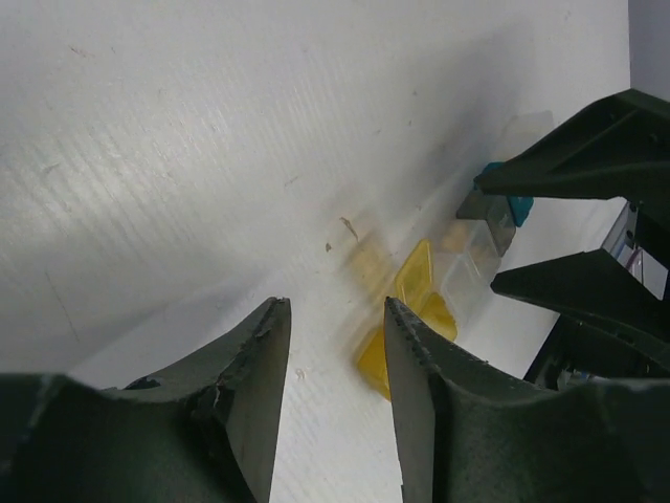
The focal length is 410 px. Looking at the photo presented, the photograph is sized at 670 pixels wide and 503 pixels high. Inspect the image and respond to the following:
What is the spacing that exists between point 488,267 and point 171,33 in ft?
0.69

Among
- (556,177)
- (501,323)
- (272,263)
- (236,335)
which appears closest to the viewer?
(236,335)

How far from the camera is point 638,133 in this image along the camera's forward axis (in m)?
0.19

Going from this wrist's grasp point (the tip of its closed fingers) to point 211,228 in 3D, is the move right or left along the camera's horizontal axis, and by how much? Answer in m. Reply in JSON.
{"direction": "left", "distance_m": 0.046}

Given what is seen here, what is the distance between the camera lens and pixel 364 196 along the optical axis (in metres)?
0.20

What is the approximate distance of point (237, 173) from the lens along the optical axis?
157 millimetres

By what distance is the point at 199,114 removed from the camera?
144 millimetres

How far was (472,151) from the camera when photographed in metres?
0.27

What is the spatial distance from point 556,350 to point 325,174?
13.31 inches

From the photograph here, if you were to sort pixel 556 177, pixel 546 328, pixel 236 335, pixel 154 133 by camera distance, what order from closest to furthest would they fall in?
pixel 236 335 → pixel 154 133 → pixel 556 177 → pixel 546 328

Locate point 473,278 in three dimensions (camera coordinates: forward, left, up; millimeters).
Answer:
(245, -83, -14)

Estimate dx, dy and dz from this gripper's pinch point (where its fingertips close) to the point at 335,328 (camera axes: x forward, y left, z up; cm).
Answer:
(5.2, 0.0, -1.8)

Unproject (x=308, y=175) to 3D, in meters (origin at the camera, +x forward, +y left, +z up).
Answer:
(0.180, 0.012, 0.035)

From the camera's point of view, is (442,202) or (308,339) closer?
(308,339)

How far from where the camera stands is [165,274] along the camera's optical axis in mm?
143

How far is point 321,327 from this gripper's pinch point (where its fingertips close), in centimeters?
4.9

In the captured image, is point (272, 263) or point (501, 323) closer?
point (272, 263)

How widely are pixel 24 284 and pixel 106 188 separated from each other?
0.117 ft

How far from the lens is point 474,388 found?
0.225 feet

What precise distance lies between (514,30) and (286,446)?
1.002 ft

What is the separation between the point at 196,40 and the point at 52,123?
0.180 ft

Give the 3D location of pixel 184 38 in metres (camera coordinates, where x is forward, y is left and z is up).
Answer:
(0.138, 0.051, 0.074)

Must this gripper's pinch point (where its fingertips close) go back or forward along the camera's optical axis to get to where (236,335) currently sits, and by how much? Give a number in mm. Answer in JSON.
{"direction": "back", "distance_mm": 47}

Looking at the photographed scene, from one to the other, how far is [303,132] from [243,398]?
0.13 m

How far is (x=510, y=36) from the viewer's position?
11.22 inches

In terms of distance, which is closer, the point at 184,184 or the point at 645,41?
the point at 184,184

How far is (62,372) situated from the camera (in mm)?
124
